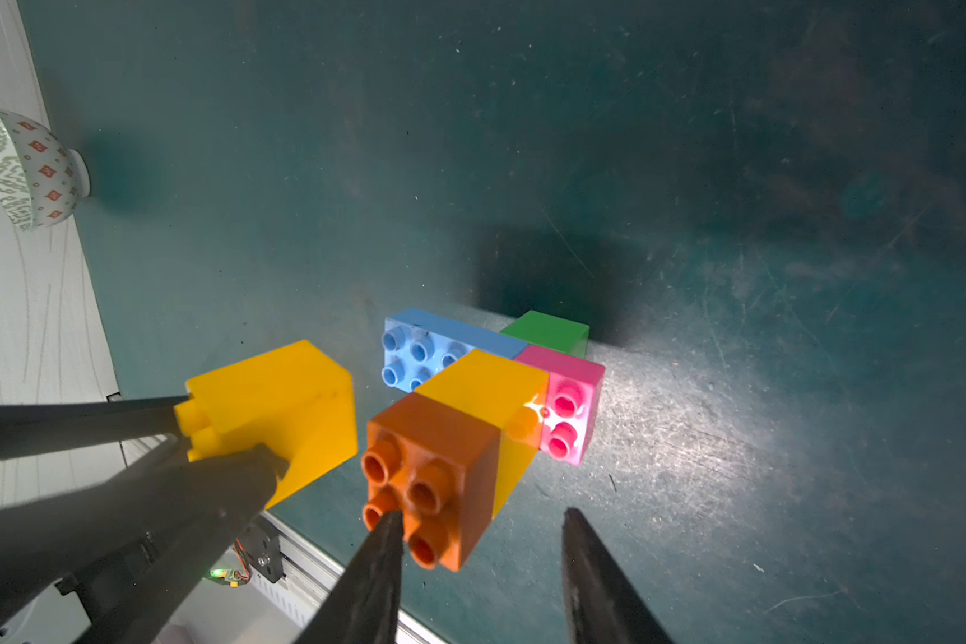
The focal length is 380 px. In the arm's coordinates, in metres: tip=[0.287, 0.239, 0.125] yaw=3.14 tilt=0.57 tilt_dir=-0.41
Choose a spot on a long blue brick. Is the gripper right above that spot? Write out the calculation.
Long blue brick: at (426, 341)
Going straight down, the gripper lands at: (470, 535)
Error right in the image ~ -0.055 m
Error up in the image ~ 0.025 m
Image right, in the arm's axes = (cos(yaw), sin(yaw)) = (cos(3.14), sin(3.14)) = (-1.000, 0.002)
Image up, in the arm's axes = (-sin(yaw), cos(yaw)) = (-0.002, -1.000)
Move = error right * image right + error up * image up = -0.055 * (-1.000, 0.002) + 0.025 * (-0.002, -1.000) = (0.055, -0.025) m
New position = tip + move = (0.287, 0.239) + (0.055, -0.025) = (0.342, 0.214) m
Length of the move = sqrt(0.055**2 + (-0.025)**2) = 0.060 m
Lined up (within 0.02 m)? 0.060 >= 0.02, so no
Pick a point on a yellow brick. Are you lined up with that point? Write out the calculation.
Yellow brick: at (277, 399)
Going straight down, the gripper lands at: (470, 535)
Error right in the image ~ -0.059 m
Error up in the image ~ 0.025 m
Image right, in the arm's axes = (cos(yaw), sin(yaw)) = (cos(3.14), sin(3.14)) = (-1.000, 0.002)
Image up, in the arm's axes = (-sin(yaw), cos(yaw)) = (-0.002, -1.000)
Move = error right * image right + error up * image up = -0.059 * (-1.000, 0.002) + 0.025 * (-0.002, -1.000) = (0.059, -0.025) m
New position = tip + move = (0.287, 0.239) + (0.059, -0.025) = (0.346, 0.214) m
Length of the move = sqrt(0.059**2 + (-0.025)**2) = 0.064 m
Lined up (within 0.02 m)? 0.064 >= 0.02, so no
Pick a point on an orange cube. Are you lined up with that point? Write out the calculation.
Orange cube: at (430, 459)
Going straight down, the gripper lands at: (470, 535)
Error right in the image ~ -0.010 m
Error up in the image ~ 0.018 m
Image right, in the arm's axes = (cos(yaw), sin(yaw)) = (cos(3.14), sin(3.14)) = (-1.000, 0.002)
Image up, in the arm's axes = (-sin(yaw), cos(yaw)) = (-0.002, -1.000)
Move = error right * image right + error up * image up = -0.010 * (-1.000, 0.002) + 0.018 * (-0.002, -1.000) = (0.010, -0.018) m
New position = tip + move = (0.287, 0.239) + (0.010, -0.018) = (0.297, 0.221) m
Length of the move = sqrt(0.010**2 + (-0.018)**2) = 0.021 m
Lined up (within 0.02 m)? 0.021 >= 0.02, so no
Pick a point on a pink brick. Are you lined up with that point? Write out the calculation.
Pink brick: at (576, 378)
Going straight down, the gripper lands at: (470, 535)
Error right in the image ~ 0.009 m
Error up in the image ~ 0.022 m
Image right, in the arm's axes = (cos(yaw), sin(yaw)) = (cos(3.14), sin(3.14)) = (-1.000, 0.002)
Image up, in the arm's axes = (-sin(yaw), cos(yaw)) = (-0.002, -1.000)
Move = error right * image right + error up * image up = 0.009 * (-1.000, 0.002) + 0.022 * (-0.002, -1.000) = (-0.009, -0.022) m
New position = tip + move = (0.287, 0.239) + (-0.009, -0.022) = (0.278, 0.217) m
Length of the move = sqrt((-0.009)**2 + (-0.022)**2) = 0.024 m
Lined up (within 0.02 m)? 0.024 >= 0.02, so no
